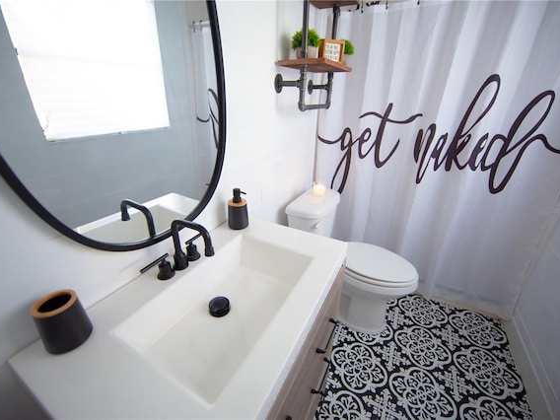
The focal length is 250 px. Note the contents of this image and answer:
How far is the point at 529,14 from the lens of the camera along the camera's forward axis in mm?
1183

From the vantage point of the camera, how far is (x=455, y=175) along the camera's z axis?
1507 mm

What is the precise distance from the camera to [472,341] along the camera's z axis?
1.55 meters

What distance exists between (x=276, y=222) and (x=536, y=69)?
1448 millimetres

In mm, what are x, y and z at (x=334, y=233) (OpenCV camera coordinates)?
(425, 183, 2016)

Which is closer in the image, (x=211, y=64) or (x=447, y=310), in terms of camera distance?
(x=211, y=64)

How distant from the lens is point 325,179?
184cm

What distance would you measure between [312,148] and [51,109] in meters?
1.45

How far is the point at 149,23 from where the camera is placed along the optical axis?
25.7 inches

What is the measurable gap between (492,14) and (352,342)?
183cm

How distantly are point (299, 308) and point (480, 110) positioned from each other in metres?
1.42

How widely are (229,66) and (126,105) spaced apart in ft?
1.33

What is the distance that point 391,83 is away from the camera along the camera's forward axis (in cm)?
149

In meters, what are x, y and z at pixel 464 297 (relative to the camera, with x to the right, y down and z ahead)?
(1.25, 0.59, 1.78)

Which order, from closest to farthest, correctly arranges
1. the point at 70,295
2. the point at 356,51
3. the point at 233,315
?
the point at 70,295, the point at 233,315, the point at 356,51

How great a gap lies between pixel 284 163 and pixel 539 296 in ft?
4.94

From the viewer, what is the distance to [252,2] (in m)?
0.92

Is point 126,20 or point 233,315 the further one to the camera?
point 233,315

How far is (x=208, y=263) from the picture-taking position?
840 mm

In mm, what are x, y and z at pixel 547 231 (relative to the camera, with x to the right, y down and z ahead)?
(1413, 113, 1402)

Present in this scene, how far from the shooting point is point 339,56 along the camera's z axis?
3.93 ft

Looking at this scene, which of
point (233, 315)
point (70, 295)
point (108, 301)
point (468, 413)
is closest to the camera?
point (70, 295)

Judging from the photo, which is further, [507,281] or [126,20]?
[507,281]
